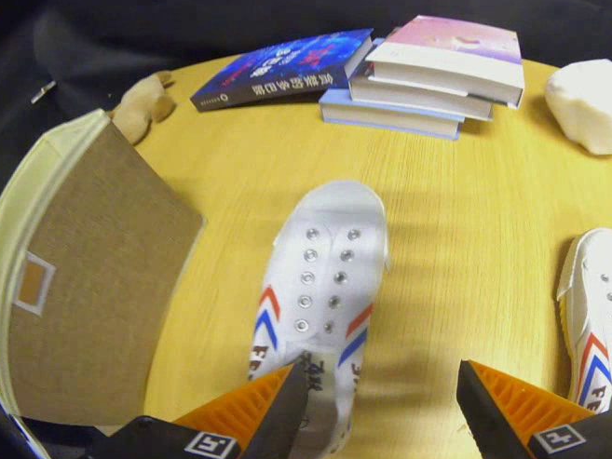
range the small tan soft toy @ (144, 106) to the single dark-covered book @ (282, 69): 305 millimetres
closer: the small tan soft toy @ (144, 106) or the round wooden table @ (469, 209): The round wooden table
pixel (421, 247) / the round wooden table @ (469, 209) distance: 65 millimetres
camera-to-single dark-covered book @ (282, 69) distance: 360 millimetres
